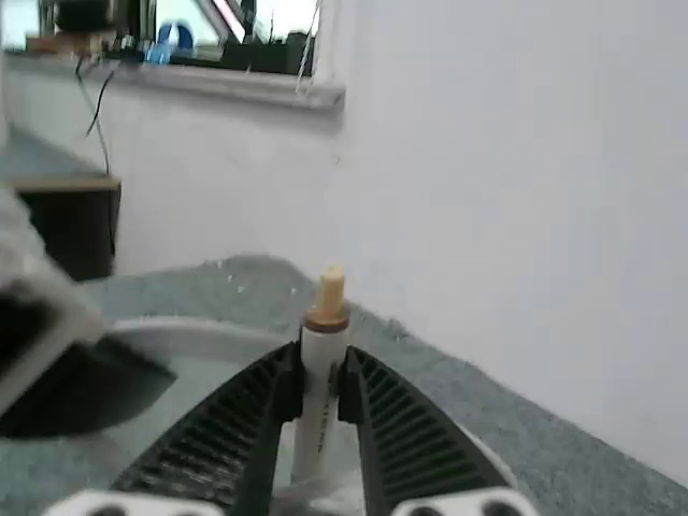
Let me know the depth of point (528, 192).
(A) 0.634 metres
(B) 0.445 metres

(B) 0.445 metres

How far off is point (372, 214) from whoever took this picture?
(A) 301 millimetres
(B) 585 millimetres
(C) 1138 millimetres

(B) 585 millimetres

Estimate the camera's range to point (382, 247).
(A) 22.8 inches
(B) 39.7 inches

(A) 22.8 inches

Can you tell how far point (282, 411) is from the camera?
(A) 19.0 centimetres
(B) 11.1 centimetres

(B) 11.1 centimetres

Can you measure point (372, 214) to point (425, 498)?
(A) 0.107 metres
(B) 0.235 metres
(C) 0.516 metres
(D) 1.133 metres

(C) 0.516 metres

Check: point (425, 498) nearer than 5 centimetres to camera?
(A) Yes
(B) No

(B) No

